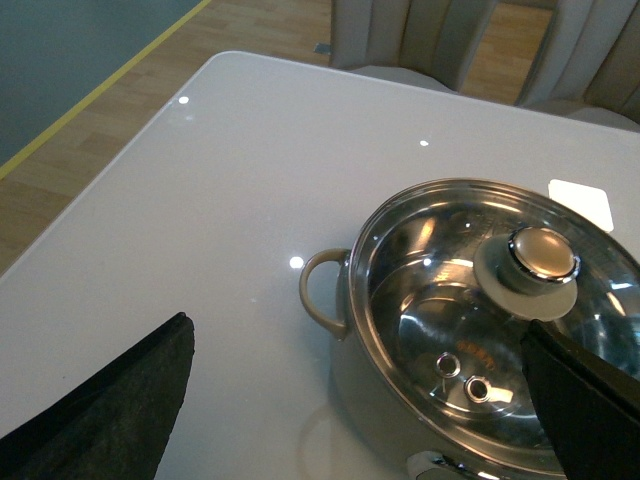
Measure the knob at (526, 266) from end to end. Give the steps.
Real size ≈ 6.0 cm
Edges: (524, 318), (529, 227)
Apparent size = √((529 - 524)² + (318 - 227)²) = 91 px
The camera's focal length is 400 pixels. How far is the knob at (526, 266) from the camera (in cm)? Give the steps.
Depth = focal length × real size / apparent size = 400 × 6.0 / 91 = 26.4 cm
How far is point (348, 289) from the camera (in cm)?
29.8
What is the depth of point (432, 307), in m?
0.383
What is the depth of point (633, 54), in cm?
113.4
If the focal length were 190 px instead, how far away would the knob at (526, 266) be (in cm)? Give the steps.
Depth = focal length × real size / apparent size = 190 × 6.0 / 91 = 12.5 cm
